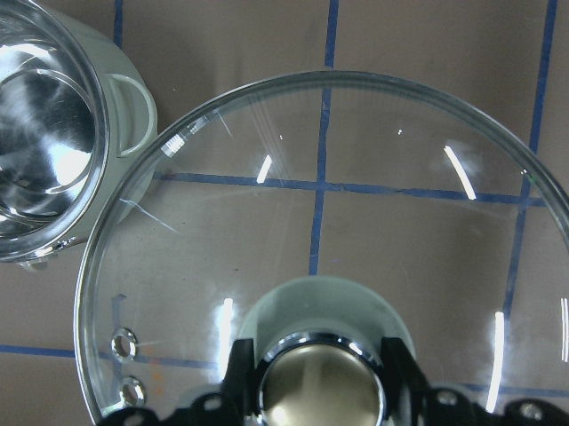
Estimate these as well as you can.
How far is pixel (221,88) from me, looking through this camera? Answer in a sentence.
The camera is 47.3 centimetres from pixel (221,88).
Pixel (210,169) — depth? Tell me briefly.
Approximately 47.7 centimetres.
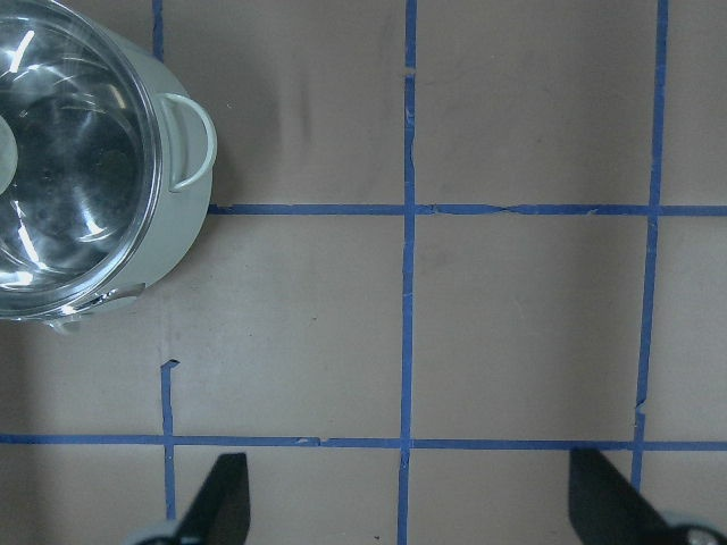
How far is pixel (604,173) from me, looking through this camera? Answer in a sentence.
The camera is 50.7 centimetres from pixel (604,173).
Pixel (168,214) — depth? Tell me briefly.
Approximately 41.2 centimetres.
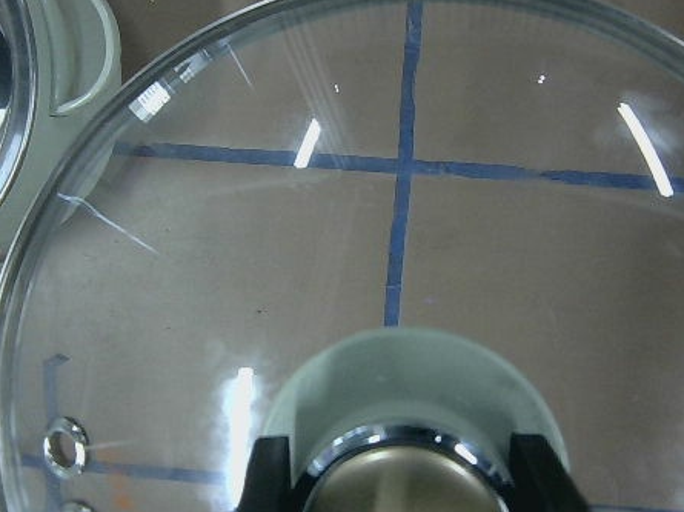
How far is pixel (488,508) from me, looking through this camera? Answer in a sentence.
The camera is 13.2 centimetres from pixel (488,508).
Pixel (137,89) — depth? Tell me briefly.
Approximately 19.0 centimetres.
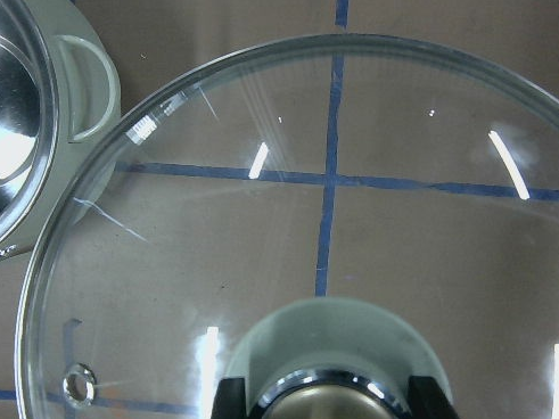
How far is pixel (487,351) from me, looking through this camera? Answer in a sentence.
The camera is 49.3 centimetres from pixel (487,351).
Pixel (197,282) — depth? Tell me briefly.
Approximately 46.2 centimetres.
